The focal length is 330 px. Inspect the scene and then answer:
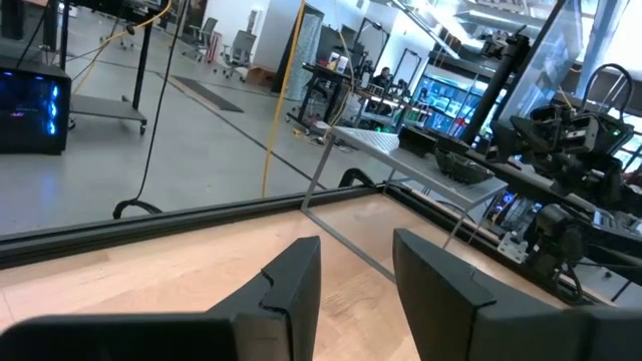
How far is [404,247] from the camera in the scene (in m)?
0.09

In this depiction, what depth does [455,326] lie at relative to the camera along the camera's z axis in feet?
0.21

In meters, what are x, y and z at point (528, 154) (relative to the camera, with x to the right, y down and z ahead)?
(0.360, -0.051, 0.567)

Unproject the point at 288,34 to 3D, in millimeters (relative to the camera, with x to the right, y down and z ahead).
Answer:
(-603, -2555, 5537)

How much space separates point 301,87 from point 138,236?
4886mm

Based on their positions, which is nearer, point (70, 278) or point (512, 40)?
point (70, 278)

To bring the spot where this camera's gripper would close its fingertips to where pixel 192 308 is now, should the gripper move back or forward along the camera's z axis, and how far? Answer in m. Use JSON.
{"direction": "forward", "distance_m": 0.181}

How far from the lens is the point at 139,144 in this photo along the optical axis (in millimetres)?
2489

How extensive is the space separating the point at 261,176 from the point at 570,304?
240.3 centimetres

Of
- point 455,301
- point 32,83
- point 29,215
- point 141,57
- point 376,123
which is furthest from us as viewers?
point 376,123

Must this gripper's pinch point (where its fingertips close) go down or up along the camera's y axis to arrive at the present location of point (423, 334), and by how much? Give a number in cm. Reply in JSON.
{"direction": "down", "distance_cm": 1.8}

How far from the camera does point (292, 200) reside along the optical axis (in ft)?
1.76

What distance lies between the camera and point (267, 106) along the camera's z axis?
5259 millimetres

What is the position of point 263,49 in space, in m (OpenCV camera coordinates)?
(-1.039, -2.311, 5.574)

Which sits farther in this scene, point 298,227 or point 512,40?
point 512,40

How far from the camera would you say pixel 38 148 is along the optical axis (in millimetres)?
1865

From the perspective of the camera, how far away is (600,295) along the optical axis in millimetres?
695

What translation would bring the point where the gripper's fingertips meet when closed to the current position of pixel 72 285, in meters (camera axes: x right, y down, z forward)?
(-0.218, 0.065, 0.157)

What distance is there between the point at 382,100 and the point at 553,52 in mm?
3661

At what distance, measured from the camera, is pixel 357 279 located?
1.405 ft

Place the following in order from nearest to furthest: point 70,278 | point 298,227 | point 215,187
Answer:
point 70,278 → point 298,227 → point 215,187

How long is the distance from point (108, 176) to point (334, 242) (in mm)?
1961

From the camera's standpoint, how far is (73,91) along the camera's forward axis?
8.951 feet

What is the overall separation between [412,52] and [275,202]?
4.74 metres

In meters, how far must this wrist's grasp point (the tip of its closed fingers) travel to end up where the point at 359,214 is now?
0.53

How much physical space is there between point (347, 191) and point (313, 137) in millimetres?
3979

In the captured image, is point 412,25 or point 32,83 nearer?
point 32,83
